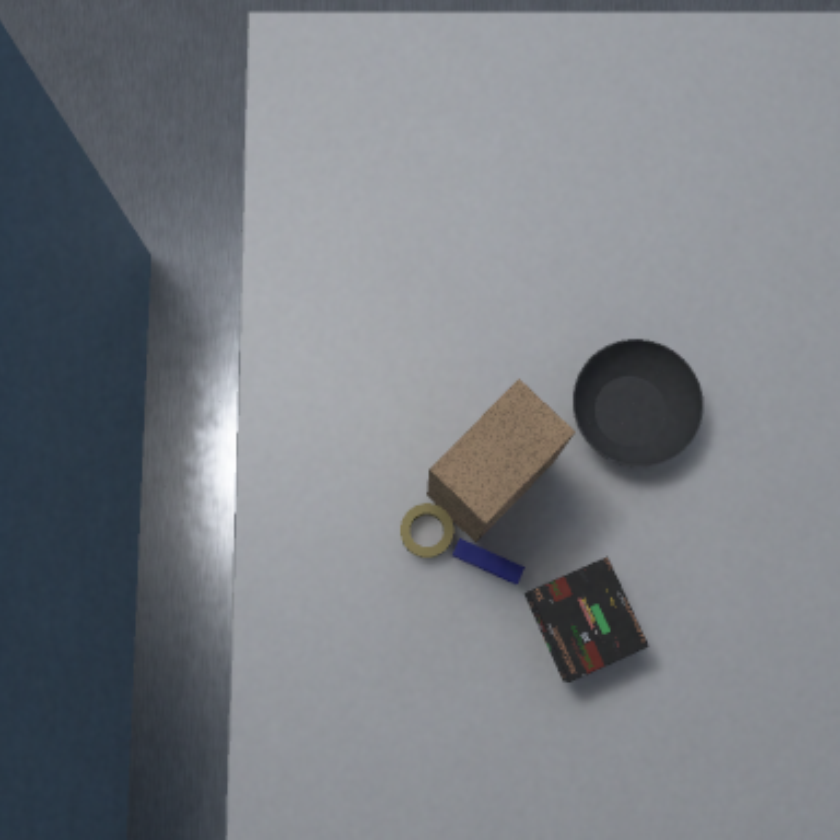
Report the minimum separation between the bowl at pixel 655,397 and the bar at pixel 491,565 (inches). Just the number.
5.0
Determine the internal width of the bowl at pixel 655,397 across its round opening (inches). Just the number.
4.7
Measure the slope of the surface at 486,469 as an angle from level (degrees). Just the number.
0
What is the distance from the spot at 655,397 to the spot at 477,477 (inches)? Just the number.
10.4
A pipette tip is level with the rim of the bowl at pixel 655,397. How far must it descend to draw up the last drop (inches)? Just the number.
1.6
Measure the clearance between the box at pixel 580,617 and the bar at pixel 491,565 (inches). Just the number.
0.4
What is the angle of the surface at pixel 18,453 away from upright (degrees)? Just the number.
0
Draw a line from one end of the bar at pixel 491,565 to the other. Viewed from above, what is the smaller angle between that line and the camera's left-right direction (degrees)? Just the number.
24
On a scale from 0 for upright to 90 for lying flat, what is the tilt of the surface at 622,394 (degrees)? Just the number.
90
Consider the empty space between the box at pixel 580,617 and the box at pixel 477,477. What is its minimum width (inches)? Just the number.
2.6
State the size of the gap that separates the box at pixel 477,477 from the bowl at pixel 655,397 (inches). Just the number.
1.2
